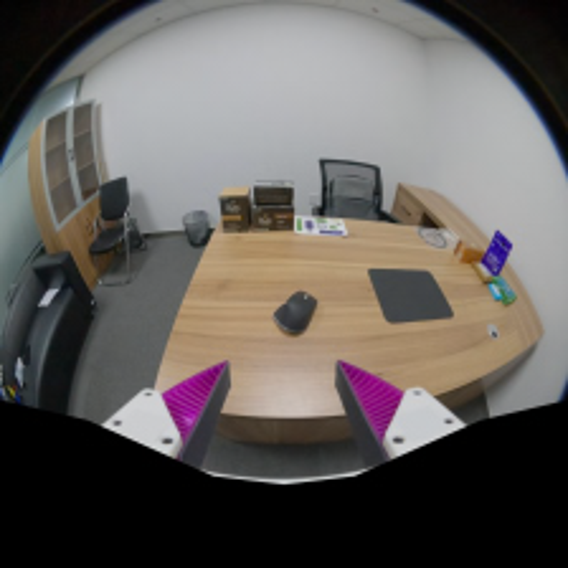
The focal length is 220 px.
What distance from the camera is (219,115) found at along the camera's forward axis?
4.503ft

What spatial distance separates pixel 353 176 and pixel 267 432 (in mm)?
1313

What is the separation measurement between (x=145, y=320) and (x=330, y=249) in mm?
1349

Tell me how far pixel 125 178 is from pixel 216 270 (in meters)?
1.620

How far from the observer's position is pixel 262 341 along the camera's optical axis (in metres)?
0.465

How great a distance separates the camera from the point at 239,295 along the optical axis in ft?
1.834

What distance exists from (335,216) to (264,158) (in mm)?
955

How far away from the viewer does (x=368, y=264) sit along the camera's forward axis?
2.191 ft

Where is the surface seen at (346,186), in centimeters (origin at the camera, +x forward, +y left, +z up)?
(116.1, -35.5, 55.7)

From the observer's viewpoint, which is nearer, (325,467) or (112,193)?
(325,467)

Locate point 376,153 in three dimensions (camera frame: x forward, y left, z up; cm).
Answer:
(158.2, -80.9, 113.9)

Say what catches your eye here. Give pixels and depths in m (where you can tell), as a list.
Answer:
- office chair (348, 188): 1.169 m
- dark mouse mat (412, 295): 0.569 m
- wooden table (242, 343): 0.457 m
- wooden shelf (62, 171)

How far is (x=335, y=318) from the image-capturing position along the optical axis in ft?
1.682

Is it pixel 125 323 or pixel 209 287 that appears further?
pixel 125 323

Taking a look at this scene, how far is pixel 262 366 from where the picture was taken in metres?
0.420

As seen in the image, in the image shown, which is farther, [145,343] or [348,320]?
[145,343]

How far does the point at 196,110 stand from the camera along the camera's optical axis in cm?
130.8

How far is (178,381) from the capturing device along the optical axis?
0.378 m
